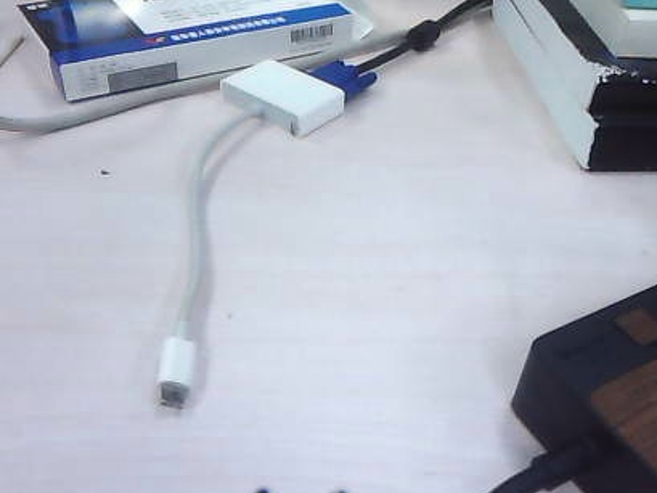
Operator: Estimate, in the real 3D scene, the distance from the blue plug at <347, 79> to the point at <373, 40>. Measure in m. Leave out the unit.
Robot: 0.074
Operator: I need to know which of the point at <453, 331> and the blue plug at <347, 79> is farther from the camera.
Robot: blue plug at <347, 79>
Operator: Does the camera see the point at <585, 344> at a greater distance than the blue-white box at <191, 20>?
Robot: No.
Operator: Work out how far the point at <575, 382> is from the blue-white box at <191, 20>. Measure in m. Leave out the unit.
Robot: 0.335
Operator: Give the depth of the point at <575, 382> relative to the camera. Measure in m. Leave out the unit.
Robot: 0.227
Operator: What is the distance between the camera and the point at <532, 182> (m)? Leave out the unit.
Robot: 0.368
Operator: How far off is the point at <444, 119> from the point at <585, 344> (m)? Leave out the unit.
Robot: 0.207
